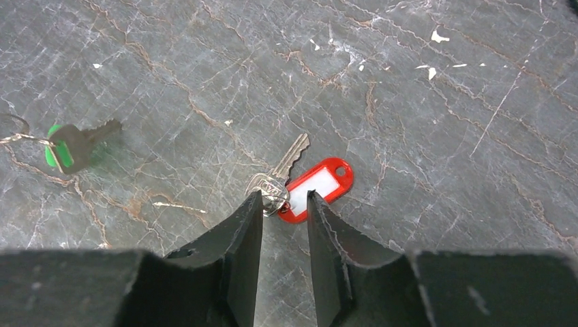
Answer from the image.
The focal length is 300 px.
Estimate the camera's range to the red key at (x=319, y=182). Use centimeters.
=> About 16.8 cm.
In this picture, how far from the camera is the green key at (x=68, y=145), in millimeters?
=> About 166 mm.
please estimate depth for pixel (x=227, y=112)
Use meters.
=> About 0.185 m.
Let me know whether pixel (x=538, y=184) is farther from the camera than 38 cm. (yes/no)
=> No.
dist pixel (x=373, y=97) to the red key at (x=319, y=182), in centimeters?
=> About 6.2 cm.
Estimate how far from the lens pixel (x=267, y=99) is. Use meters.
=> About 0.184 m.
